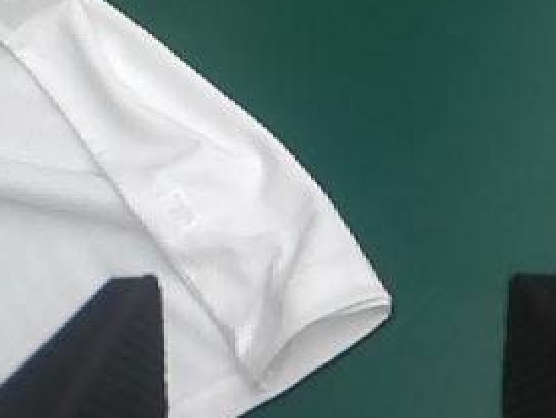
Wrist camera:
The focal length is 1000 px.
Prompt: Compute the norm of the vector from the spot at <298, 21> to the spot at <233, 132>. [centimeters]
Response: 7.0 cm.

Prompt: What depth does the camera see the spot at <397, 172> at? [centimeters]
Response: 46.4 cm.

Prompt: How far does the camera sit from the spot at <298, 21>? [centimeters]
Response: 50.9 cm.

Prompt: i need the depth for the spot at <233, 132>
[centimeters]
Response: 49.1 cm.

Prompt: Tell me the distance from the viewpoint to the spot at <435, 217>. [centimeters]
Response: 45.1 cm.

Prompt: What is the distance between the camera and the spot at <324, 245>? [centimeters]
Response: 45.8 cm.

Prompt: How far does the camera sit from the spot at <334, 140>? [centimeters]
Response: 47.8 cm.

